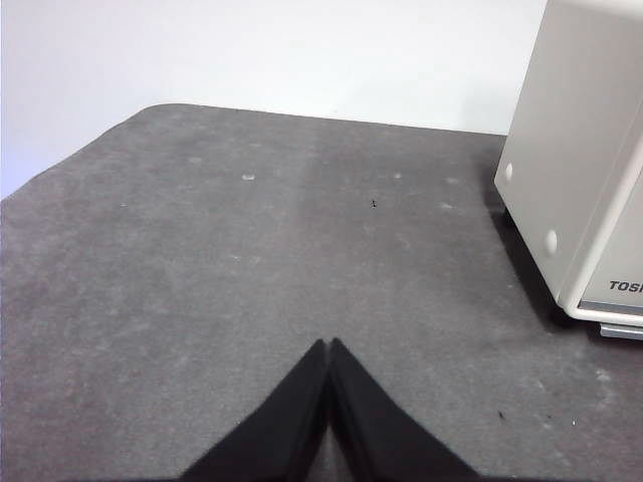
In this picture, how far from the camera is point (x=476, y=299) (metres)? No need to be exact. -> 0.35
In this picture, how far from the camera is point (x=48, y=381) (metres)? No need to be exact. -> 0.26
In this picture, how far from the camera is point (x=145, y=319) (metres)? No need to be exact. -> 0.30
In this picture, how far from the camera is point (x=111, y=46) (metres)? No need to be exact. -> 0.65
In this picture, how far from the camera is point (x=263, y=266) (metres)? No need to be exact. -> 0.36
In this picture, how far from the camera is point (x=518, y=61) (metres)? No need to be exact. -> 0.65
